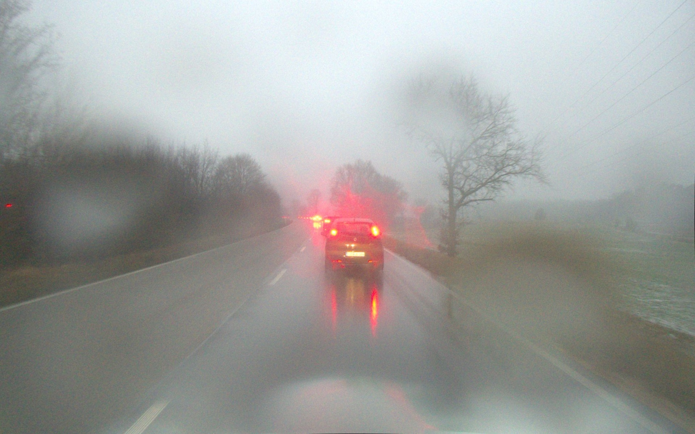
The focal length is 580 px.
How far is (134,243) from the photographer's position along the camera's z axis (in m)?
28.2

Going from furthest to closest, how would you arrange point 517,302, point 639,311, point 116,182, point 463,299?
1. point 116,182
2. point 639,311
3. point 463,299
4. point 517,302

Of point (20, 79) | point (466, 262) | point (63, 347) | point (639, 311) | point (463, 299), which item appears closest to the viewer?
point (63, 347)

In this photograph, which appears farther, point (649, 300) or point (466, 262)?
point (649, 300)

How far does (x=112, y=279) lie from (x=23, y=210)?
7.49 m

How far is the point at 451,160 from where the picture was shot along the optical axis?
3120 cm

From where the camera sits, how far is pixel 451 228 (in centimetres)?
3211

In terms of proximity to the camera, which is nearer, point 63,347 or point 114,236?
point 63,347

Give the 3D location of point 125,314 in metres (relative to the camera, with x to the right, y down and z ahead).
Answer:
(-3.48, 1.47, 8.93)

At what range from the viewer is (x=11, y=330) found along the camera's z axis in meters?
7.93

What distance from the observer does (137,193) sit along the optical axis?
118 ft

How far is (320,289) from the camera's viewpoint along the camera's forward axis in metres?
15.4

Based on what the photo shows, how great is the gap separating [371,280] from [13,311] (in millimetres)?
8467

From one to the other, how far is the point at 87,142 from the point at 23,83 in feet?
11.3

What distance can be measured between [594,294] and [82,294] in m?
29.4

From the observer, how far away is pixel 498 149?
30.4m

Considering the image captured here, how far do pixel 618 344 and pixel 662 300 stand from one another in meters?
27.8

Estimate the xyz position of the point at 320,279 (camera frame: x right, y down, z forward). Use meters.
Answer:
(-0.85, 1.62, 15.16)

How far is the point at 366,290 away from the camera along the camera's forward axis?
15.4 metres

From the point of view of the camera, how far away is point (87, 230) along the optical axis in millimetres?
25631

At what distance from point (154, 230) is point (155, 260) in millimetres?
13841

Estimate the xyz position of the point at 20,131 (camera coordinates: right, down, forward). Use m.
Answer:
(-12.86, -3.02, 22.59)

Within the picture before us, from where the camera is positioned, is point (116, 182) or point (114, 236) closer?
point (114, 236)
